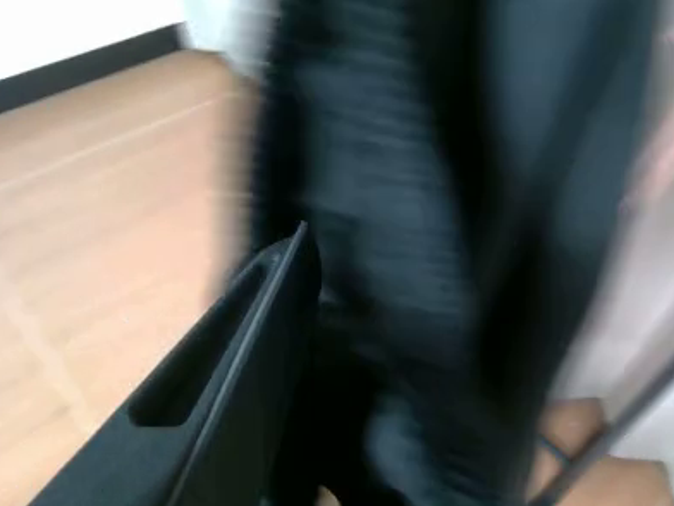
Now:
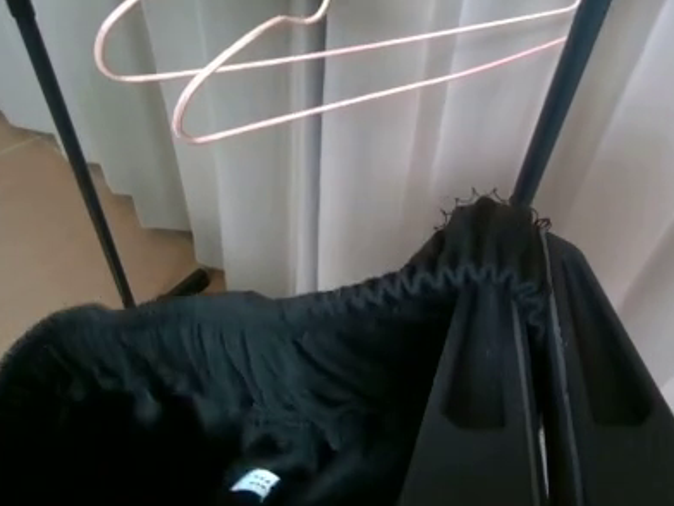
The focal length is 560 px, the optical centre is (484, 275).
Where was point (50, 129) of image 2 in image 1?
[253, 76]
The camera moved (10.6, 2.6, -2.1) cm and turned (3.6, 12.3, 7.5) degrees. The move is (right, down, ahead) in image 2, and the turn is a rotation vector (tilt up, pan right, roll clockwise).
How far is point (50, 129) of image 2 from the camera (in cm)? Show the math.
Same point in image 1: (253, 76)
Lens distortion: too large to triangulate
Depth ≈ 159.4 cm
